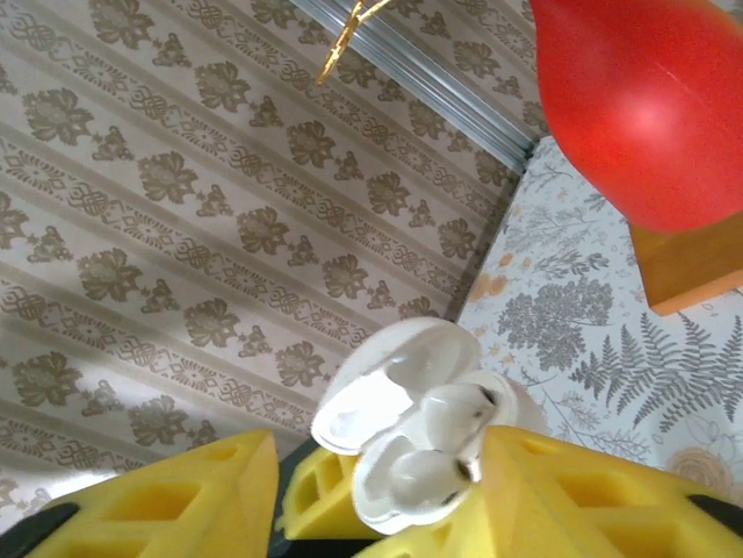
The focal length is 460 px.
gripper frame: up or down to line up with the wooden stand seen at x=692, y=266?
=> Down
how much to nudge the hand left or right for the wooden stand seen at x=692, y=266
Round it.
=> Right: 10 in
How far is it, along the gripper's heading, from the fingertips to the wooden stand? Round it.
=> 10 in
